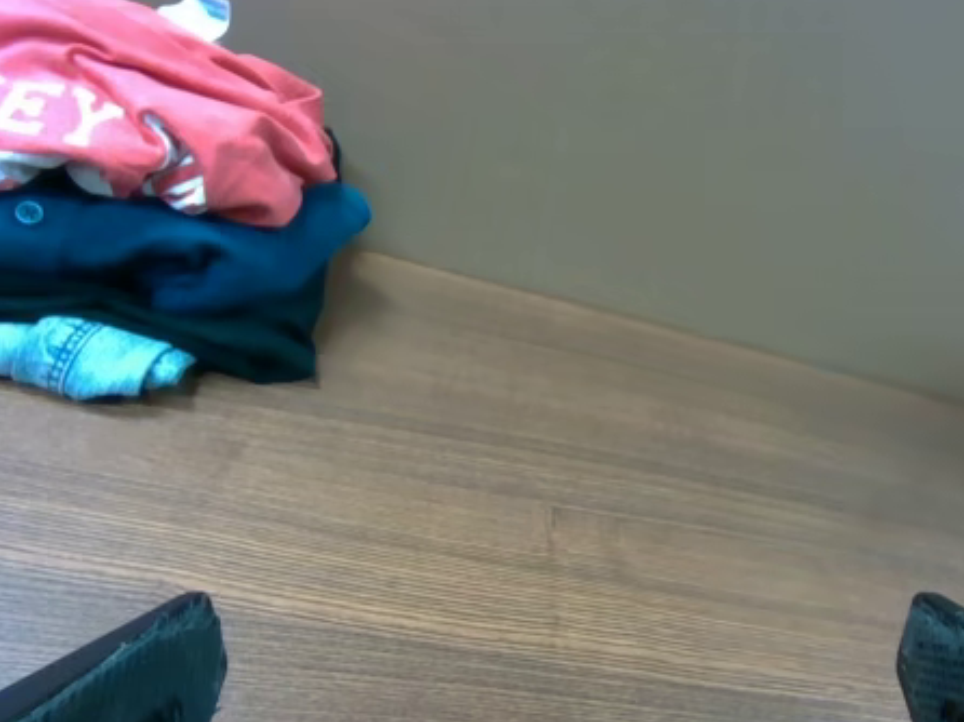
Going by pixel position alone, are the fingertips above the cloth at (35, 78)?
no
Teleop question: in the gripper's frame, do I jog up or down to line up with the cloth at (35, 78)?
up
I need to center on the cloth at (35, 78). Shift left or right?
left
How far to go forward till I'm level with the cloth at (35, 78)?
30.4 cm
